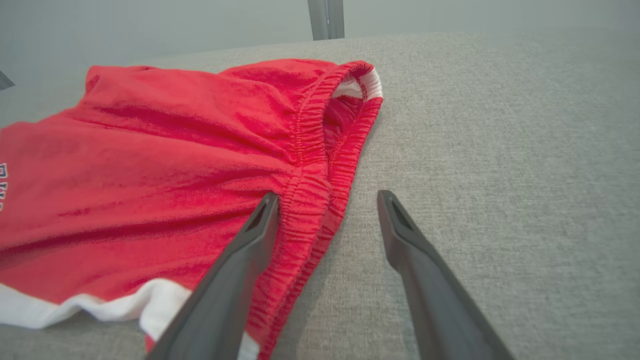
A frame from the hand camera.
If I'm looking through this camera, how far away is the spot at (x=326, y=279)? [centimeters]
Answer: About 11.4 centimeters.
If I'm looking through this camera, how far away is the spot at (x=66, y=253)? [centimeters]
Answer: About 11.1 centimeters.
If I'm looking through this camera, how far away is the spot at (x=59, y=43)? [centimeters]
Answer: About 60.7 centimeters.
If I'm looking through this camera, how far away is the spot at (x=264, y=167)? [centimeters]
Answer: About 12.4 centimeters.
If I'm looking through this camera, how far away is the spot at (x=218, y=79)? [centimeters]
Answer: About 15.9 centimeters.
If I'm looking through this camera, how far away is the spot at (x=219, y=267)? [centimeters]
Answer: About 7.0 centimeters.
